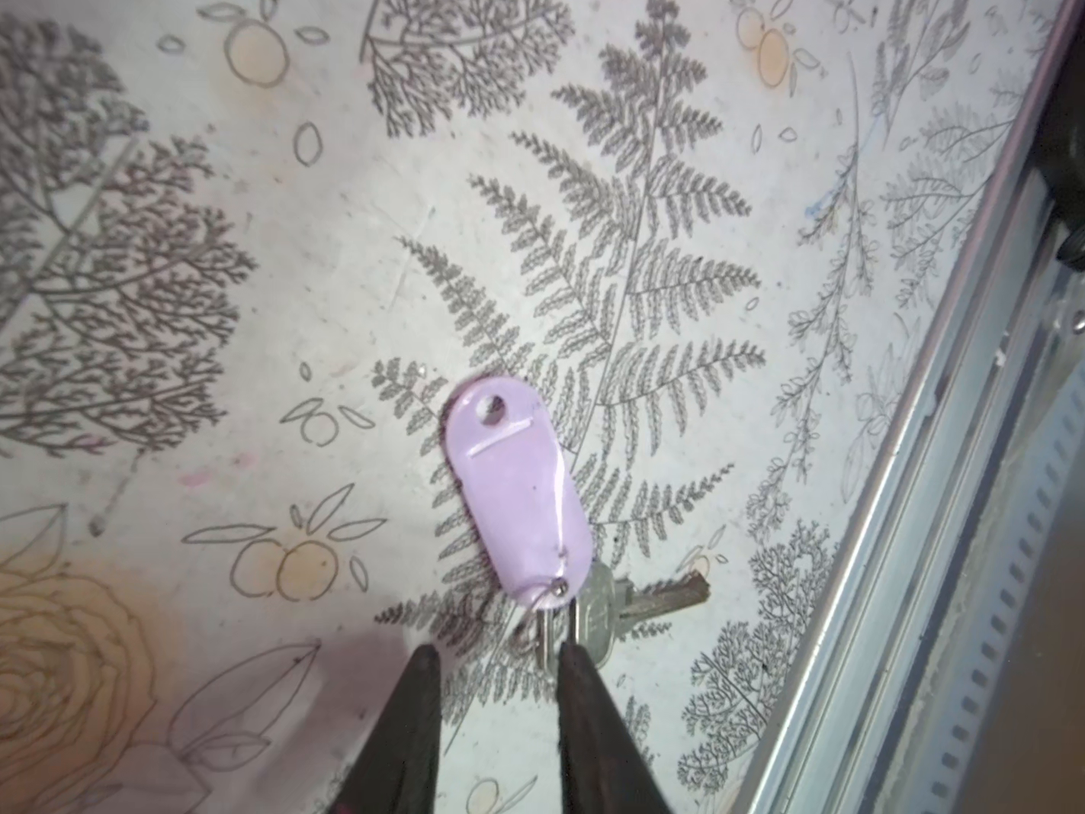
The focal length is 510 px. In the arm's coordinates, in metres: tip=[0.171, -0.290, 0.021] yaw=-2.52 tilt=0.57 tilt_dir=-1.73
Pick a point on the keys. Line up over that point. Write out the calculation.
Keys: pixel (518, 485)
Where the gripper would land: (467, 633)
Error right in the image: about 0.010 m
Error up in the image: about 0.029 m
Image right, in the arm's axes = (cos(yaw), sin(yaw)) = (cos(-2.52), sin(-2.52)) = (-0.813, -0.582)
Image up, in the arm's axes = (-sin(yaw), cos(yaw)) = (0.582, -0.813)
Move = error right * image right + error up * image up = 0.010 * (-0.813, -0.582) + 0.029 * (0.582, -0.813) = (0.009, -0.029) m
New position = tip + move = (0.171, -0.290) + (0.009, -0.029) = (0.180, -0.319) m
Distance to move = sqrt(0.009^2 + (-0.029)^2) = 0.030 m
Lined up before moving (within 0.02 m)? 0.030 >= 0.02, so no
